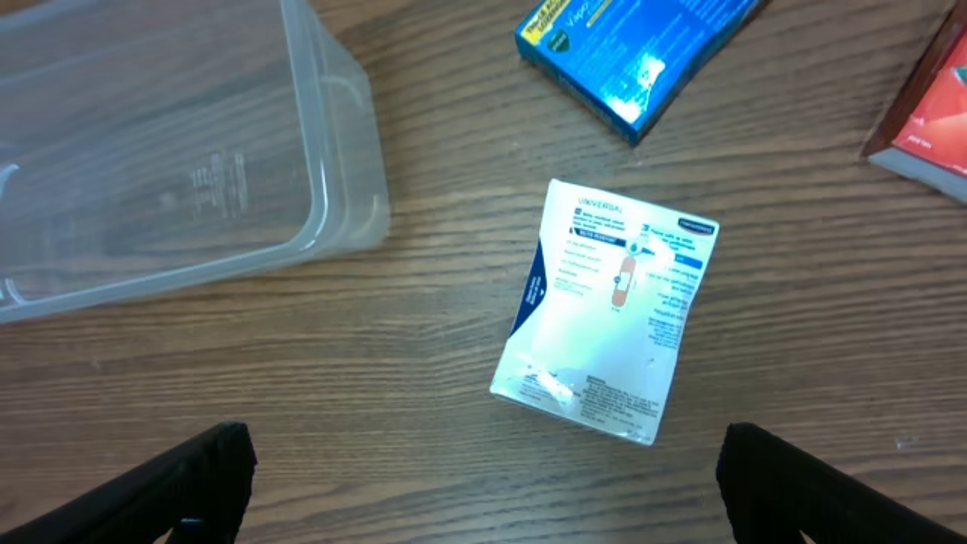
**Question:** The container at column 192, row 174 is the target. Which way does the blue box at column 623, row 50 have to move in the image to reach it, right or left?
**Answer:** left

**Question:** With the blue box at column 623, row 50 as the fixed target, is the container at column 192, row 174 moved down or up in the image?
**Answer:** up

